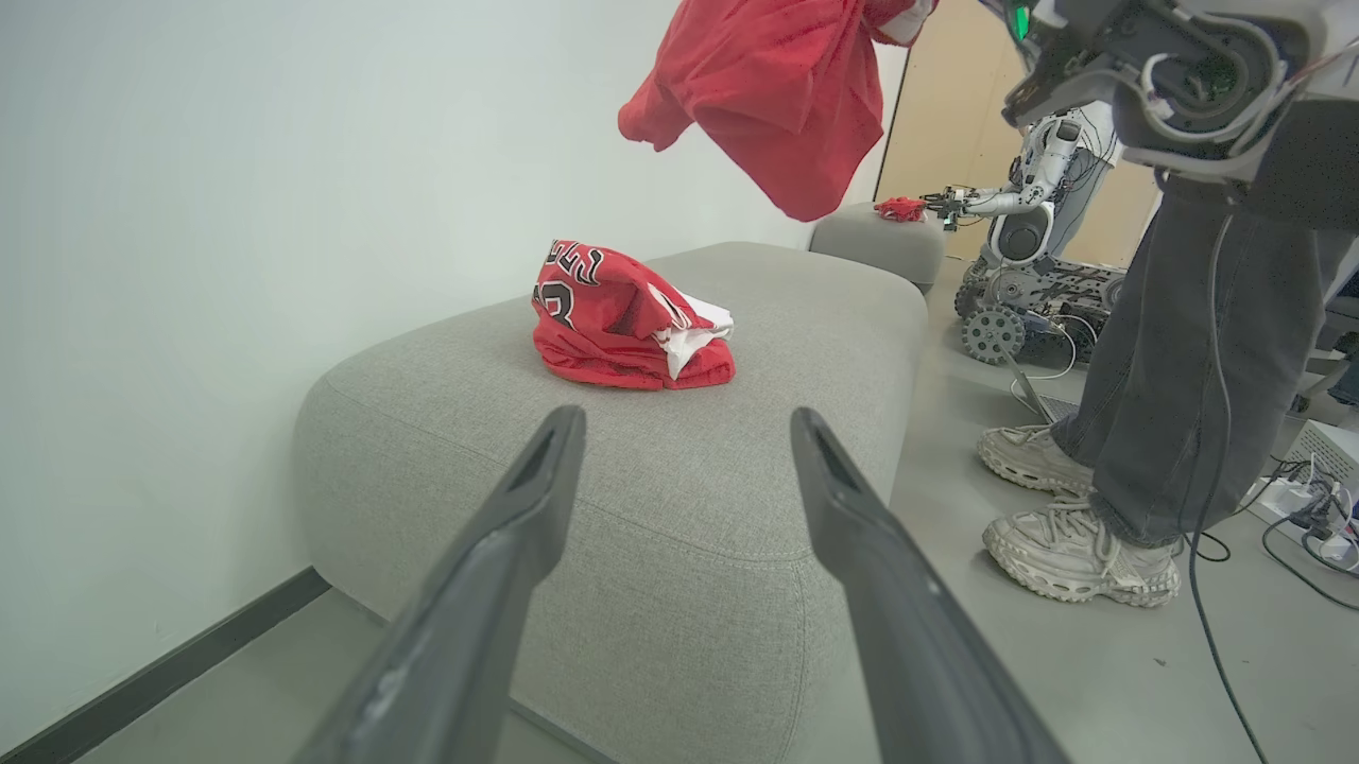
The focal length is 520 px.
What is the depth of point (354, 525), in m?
0.477
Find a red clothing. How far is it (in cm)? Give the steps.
Pixel: (611, 309)
Endpoints: (621, 386), (648, 268)
Apparent size = √((648 - 621)² + (386 - 268)²) = 121 px
Physical size ≈ 10.7 cm
Depth = focal length · physical size / apparent size = 520 · 10.7 / 121 = 46.0 cm
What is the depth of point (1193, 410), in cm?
62.1
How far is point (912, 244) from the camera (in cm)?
209.3
